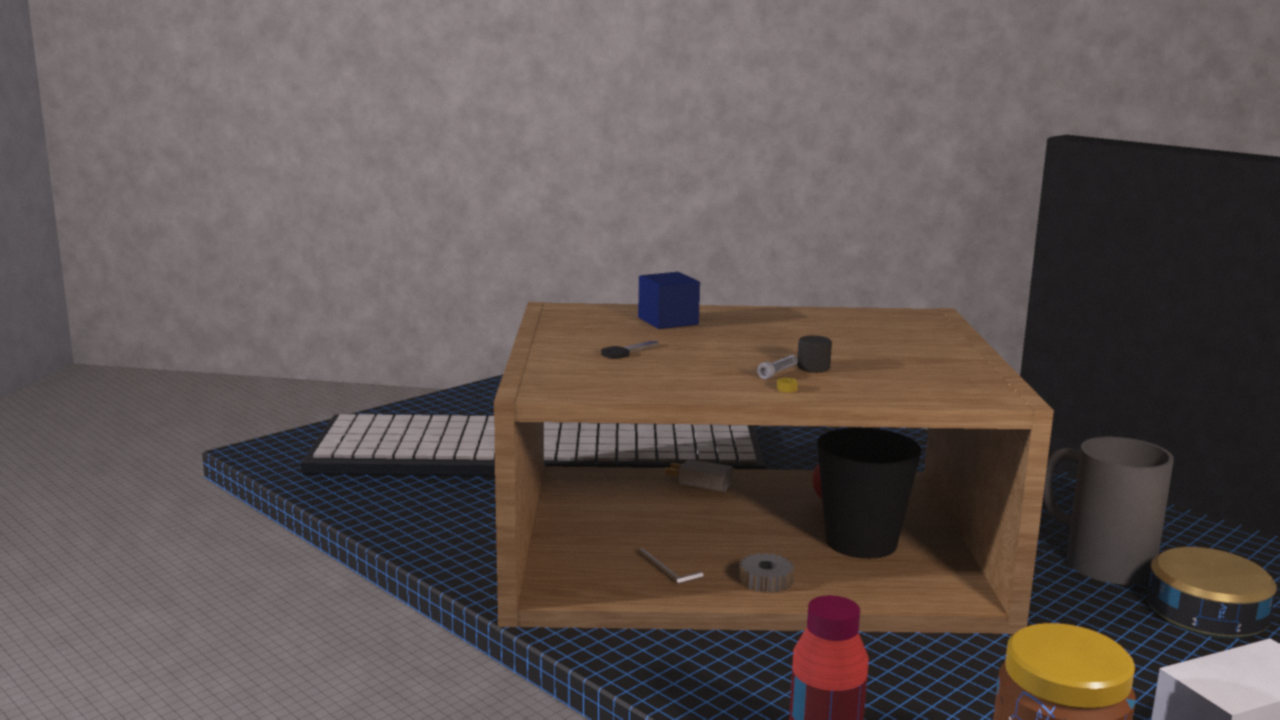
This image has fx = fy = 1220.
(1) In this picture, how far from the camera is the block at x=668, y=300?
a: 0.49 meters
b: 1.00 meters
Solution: b: 1.00 meters
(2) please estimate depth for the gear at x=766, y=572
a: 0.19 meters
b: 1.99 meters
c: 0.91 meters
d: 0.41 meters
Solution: c: 0.91 meters
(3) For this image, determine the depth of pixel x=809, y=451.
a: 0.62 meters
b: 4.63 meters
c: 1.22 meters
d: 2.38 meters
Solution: c: 1.22 meters
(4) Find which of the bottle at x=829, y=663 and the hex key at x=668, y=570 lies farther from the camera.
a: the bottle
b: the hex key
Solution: b: the hex key
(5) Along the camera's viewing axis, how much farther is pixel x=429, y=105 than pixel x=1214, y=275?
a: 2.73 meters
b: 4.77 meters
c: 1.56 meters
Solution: c: 1.56 meters
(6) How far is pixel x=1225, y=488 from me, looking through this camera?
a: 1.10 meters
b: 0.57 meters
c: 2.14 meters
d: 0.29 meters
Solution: c: 2.14 meters
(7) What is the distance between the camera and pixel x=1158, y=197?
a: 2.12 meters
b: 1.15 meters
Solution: a: 2.12 meters
